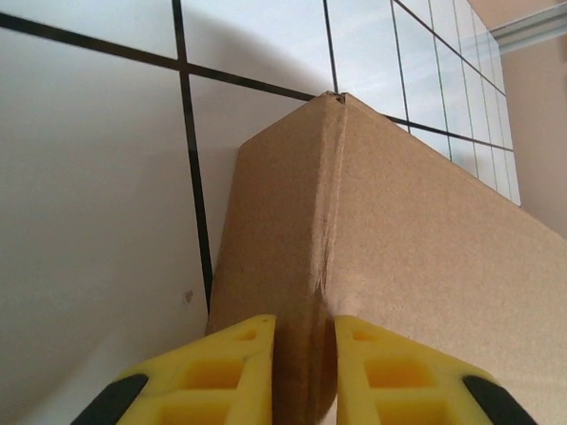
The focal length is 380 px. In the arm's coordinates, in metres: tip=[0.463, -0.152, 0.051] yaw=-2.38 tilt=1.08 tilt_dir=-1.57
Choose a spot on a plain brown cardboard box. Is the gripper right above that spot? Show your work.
Plain brown cardboard box: pixel (353, 220)
Where the gripper would land: (217, 327)
Offset right in the picture ≈ 0.011 m
Offset up in the picture ≈ 0.029 m
Picture right, in the arm's axes = (cos(yaw), sin(yaw)) = (cos(-2.38), sin(-2.38)) = (-0.724, -0.690)
Picture up, in the arm's axes = (-sin(yaw), cos(yaw)) = (0.690, -0.724)
Move = offset right × picture right + offset up × picture up = 0.011 × (-0.724, -0.690) + 0.029 × (0.690, -0.724) = (0.012, -0.029) m
Goal = tip + move = (0.463, -0.152) + (0.012, -0.029) = (0.475, -0.181) m
Distance to move = √(0.012² + (-0.029)²) = 0.031 m
Lined up (within 0.02 m)? 0.031 ≥ 0.02, so no
